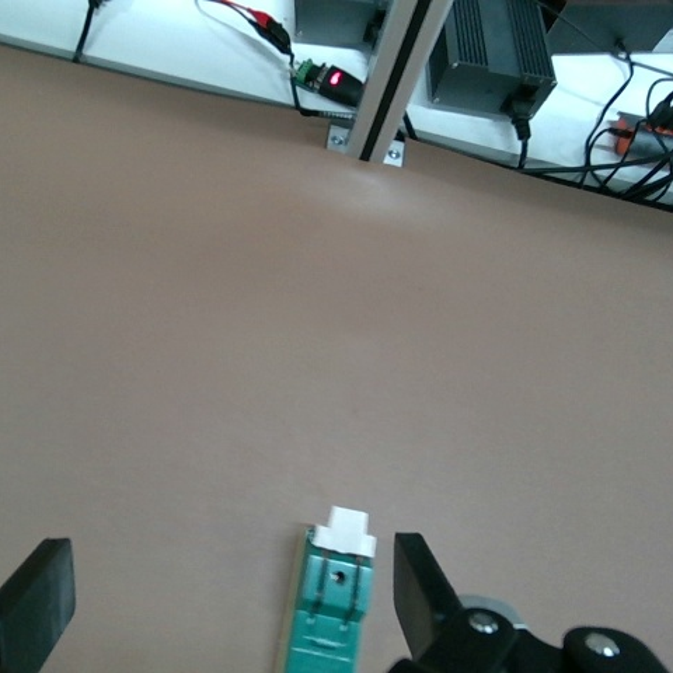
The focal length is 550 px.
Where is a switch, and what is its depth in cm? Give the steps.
Position in the image: (332, 593)
Edge pixels: (293, 586), (368, 602)
Span in pixels = √((368 - 293)² + (602 - 586)²) = 77 px
Real span ≈ 4.8 cm
Distance from the camera = focal length · real span / span in pixels = 550 · 4.8 / 77 = 34.3 cm
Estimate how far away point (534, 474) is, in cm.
42.6
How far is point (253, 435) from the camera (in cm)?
41.1
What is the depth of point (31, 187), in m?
0.477
